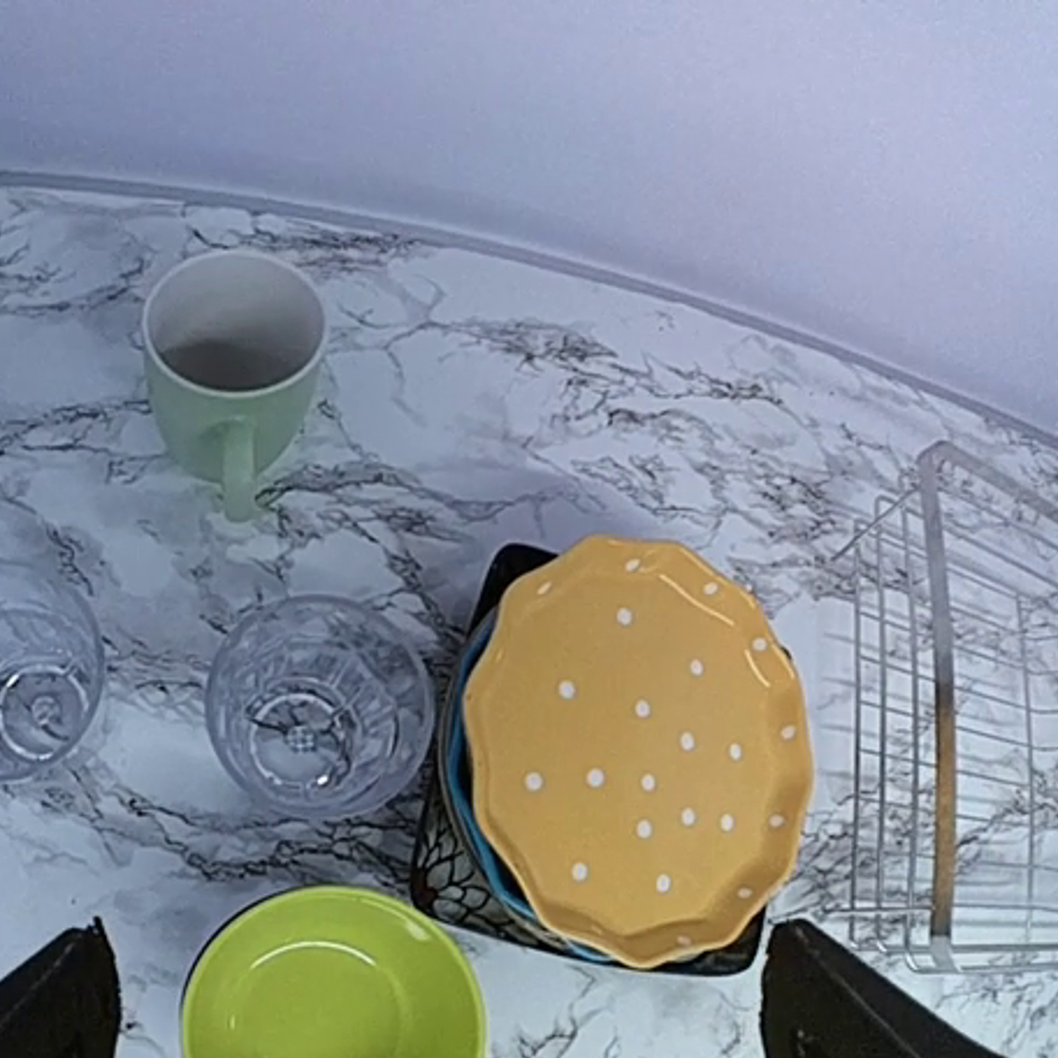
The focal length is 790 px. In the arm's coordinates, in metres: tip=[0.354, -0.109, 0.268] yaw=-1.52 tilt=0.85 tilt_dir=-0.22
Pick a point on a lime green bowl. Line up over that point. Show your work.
Lime green bowl: at (330, 1003)
Going straight down, the gripper lands at: (293, 915)
Error right in the image ≈ 0.017 m
Error up in the image ≈ -0.038 m
Image right, in the arm's axes = (cos(yaw), sin(yaw)) = (cos(-1.52), sin(-1.52)) = (0.051, -0.999)
Image up, in the arm's axes = (-sin(yaw), cos(yaw)) = (0.999, 0.051)
Move = error right * image right + error up * image up = 0.017 * (0.051, -0.999) + (-0.038) * (0.999, 0.051) = (-0.037, -0.019) m
Target = tip + move = (0.354, -0.109) + (-0.037, -0.019) = (0.317, -0.128) m
Length of the move = sqrt((-0.037)^2 + (-0.019)^2) = 0.042 m
Lined up before moving (within 0.02 m)? 0.042 >= 0.02, so no
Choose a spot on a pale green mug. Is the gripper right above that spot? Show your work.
Pale green mug: at (233, 319)
Going straight down, the gripper lands at: (293, 915)
Error right in the image ≈ -0.041 m
Error up in the image ≈ 0.259 m
Image right, in the arm's axes = (cos(yaw), sin(yaw)) = (cos(-1.52), sin(-1.52)) = (0.051, -0.999)
Image up, in the arm's axes = (-sin(yaw), cos(yaw)) = (0.999, 0.051)
Move = error right * image right + error up * image up = -0.041 * (0.051, -0.999) + 0.259 * (0.999, 0.051) = (0.257, 0.054) m
Target = tip + move = (0.354, -0.109) + (0.257, 0.054) = (0.611, -0.055) m
Length of the move = sqrt(0.257^2 + 0.054^2) = 0.263 m
Lined up (within 0.02 m)? 0.263 >= 0.02, so no
